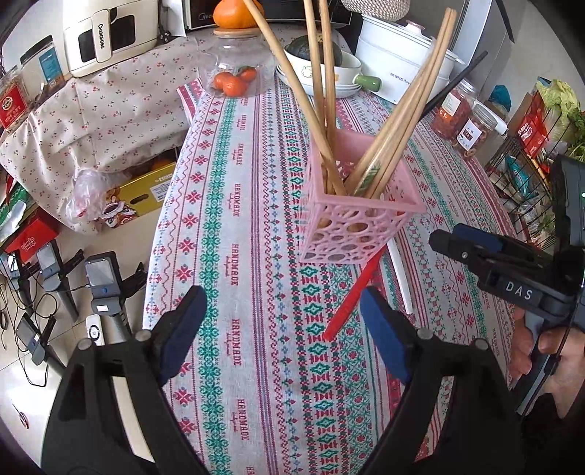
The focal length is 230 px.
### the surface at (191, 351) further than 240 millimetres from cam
nope

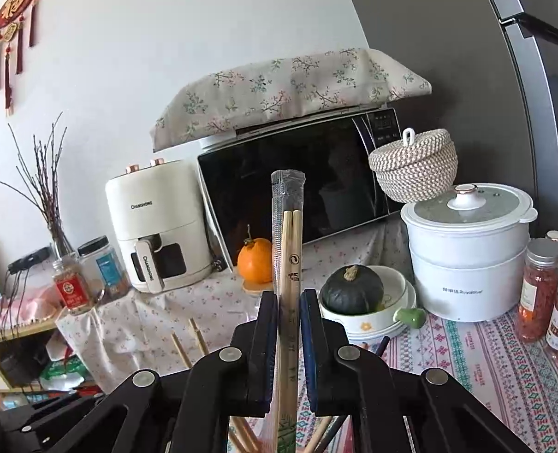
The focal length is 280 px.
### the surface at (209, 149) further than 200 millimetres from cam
yep

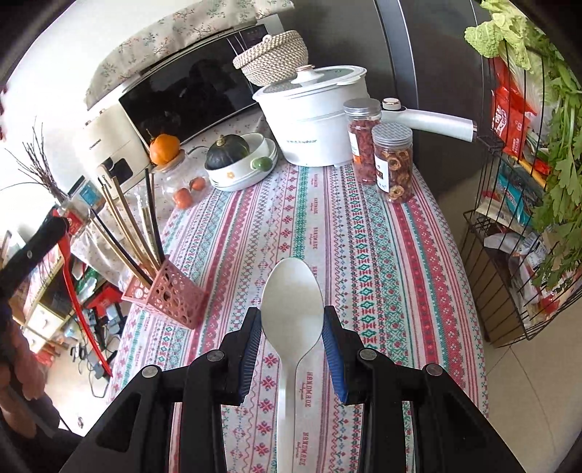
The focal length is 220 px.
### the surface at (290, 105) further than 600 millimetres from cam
nope

